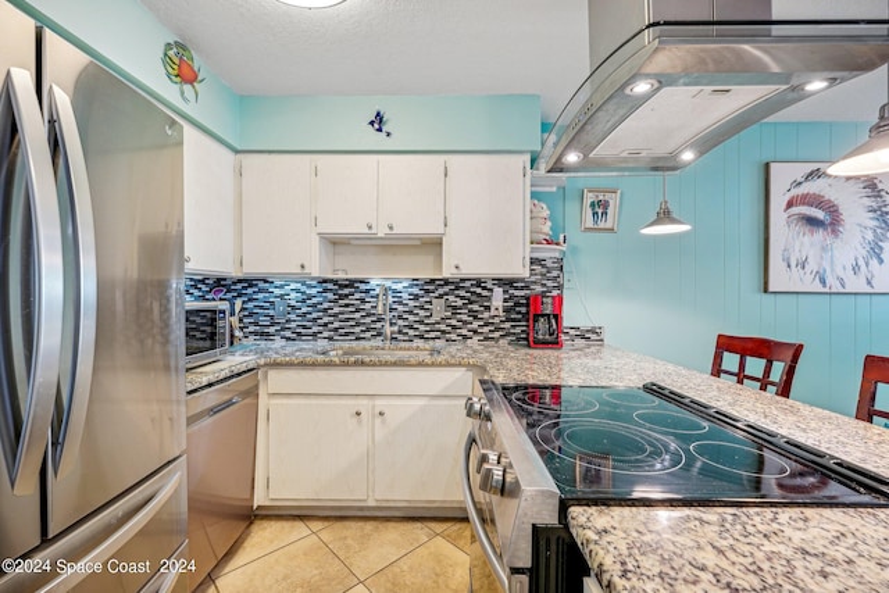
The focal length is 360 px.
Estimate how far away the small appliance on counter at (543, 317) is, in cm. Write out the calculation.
Opposite edges: (545, 294), (545, 348)
Physical size ≈ 33.1 cm
Size in pixels = 348 − 294 = 54 px
Distance from the camera = focal length × physical size / size in pixels = 360 × 33.1 / 54 = 220.7 cm
